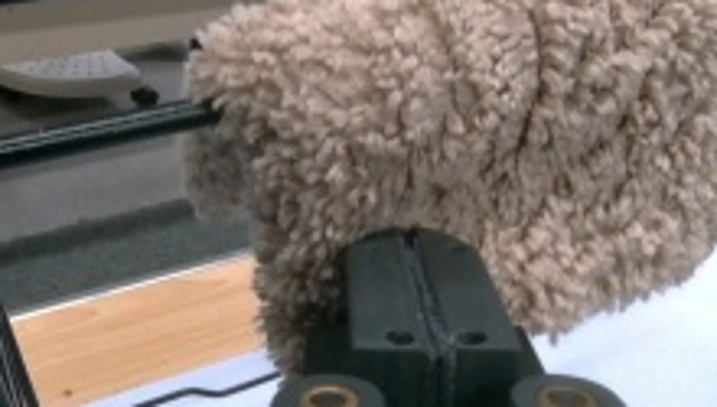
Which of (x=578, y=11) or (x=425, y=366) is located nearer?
(x=425, y=366)

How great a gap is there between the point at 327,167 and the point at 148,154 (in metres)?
1.59

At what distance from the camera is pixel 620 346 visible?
0.44 metres

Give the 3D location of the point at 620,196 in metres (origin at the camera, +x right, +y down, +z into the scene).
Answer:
(0.052, -0.001, 0.144)

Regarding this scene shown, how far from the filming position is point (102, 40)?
1.32 meters

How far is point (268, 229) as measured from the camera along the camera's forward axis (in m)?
0.11

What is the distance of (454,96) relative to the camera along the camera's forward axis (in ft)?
0.42

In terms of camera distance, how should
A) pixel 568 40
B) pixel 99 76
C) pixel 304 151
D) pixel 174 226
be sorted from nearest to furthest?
1. pixel 304 151
2. pixel 568 40
3. pixel 174 226
4. pixel 99 76

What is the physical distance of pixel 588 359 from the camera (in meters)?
0.42

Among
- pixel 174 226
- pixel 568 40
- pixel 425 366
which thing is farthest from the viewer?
pixel 174 226

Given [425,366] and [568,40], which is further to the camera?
[568,40]

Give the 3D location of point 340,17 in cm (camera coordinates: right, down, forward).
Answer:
(-0.3, -2.8, 11.0)

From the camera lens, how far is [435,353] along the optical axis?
80 mm

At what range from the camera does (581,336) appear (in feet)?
1.44

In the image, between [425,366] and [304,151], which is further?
[304,151]

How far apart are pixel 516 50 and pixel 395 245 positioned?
0.05 metres

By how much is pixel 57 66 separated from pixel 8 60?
433 mm

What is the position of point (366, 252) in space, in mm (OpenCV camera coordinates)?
(1, 7, 105)

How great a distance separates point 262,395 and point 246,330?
0.222 feet

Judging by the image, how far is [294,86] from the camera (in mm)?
103

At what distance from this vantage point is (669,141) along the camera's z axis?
14.3 centimetres
